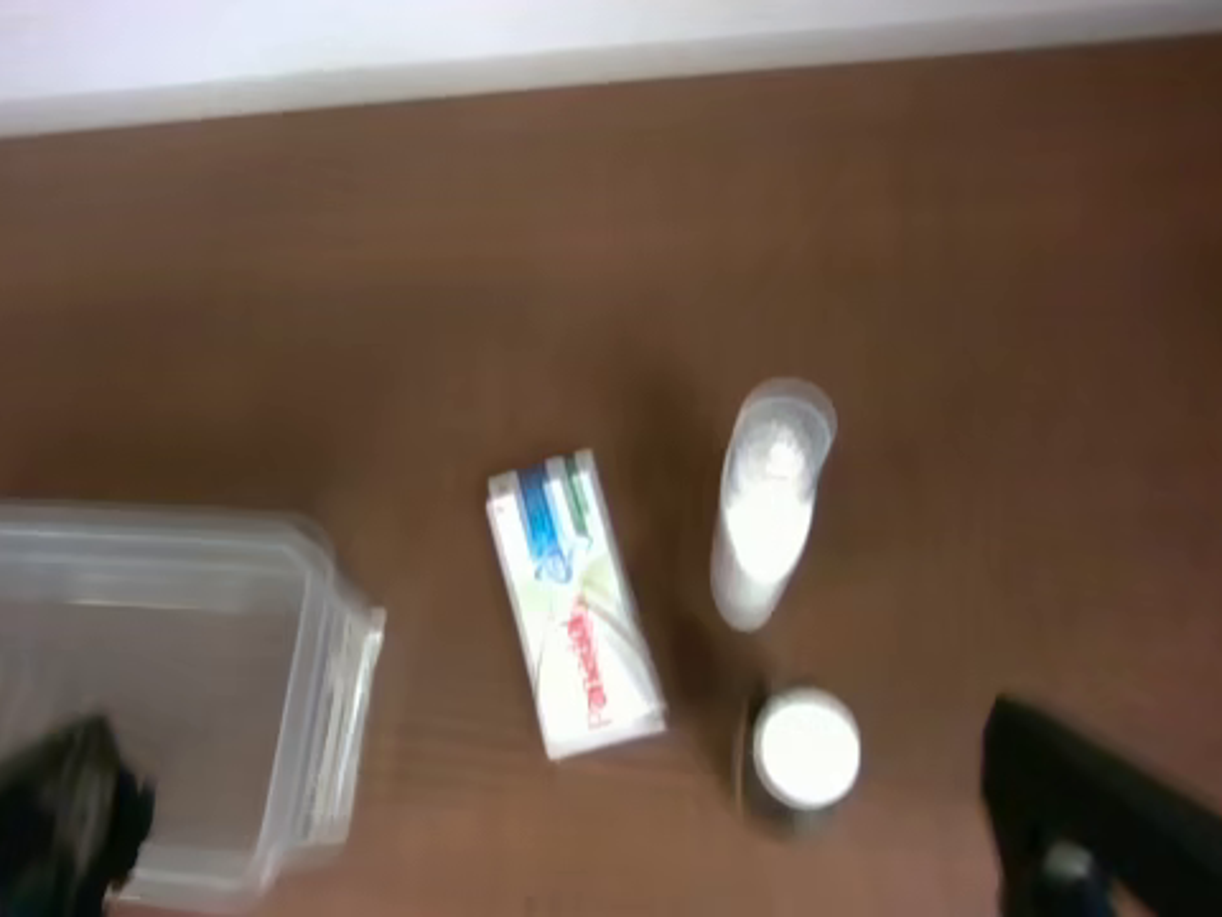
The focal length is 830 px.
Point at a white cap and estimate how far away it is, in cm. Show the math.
Position in the image: (808, 737)
Opposite edges: (805, 689), (805, 808)
Size in pixels = 808 - 689 = 119 px
Actual size ≈ 3.5 cm
Depth = focal length * actual size / size in pixels = 830 * 3.5 / 119 = 24.4 cm
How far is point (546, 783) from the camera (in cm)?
36.2
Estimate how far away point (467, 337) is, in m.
0.467
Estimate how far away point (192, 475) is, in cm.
46.1
